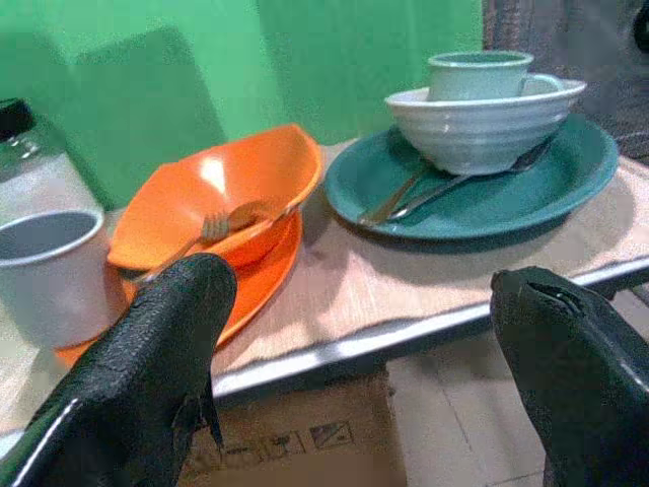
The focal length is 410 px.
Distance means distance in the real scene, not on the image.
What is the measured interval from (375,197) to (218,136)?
0.776ft

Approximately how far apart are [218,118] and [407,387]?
0.699 m

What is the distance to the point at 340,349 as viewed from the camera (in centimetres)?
25.0

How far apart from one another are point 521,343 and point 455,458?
826mm

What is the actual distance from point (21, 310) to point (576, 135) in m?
0.423

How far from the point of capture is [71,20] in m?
0.407

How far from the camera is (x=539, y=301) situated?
8.0 centimetres

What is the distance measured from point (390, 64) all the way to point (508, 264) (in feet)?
1.009

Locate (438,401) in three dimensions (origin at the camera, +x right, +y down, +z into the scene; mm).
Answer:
(233, 321, 875)

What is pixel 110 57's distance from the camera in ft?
1.405

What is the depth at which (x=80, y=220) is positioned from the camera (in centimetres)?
30.8

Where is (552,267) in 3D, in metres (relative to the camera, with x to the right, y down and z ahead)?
(0.140, 0.011, 0.258)

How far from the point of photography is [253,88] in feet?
1.526

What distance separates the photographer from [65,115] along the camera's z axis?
0.449m

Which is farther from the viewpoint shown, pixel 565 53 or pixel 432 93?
pixel 565 53

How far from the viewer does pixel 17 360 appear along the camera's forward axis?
304 millimetres

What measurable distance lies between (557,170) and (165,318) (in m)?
0.337

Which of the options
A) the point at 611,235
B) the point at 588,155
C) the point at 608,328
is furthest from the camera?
the point at 588,155

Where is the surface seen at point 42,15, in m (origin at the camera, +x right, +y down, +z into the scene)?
(-0.279, -0.229, 0.402)

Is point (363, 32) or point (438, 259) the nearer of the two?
point (438, 259)

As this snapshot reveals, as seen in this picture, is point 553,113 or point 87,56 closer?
point 553,113

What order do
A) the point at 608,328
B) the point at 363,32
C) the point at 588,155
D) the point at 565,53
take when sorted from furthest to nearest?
the point at 565,53, the point at 363,32, the point at 588,155, the point at 608,328

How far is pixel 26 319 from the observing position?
0.879ft
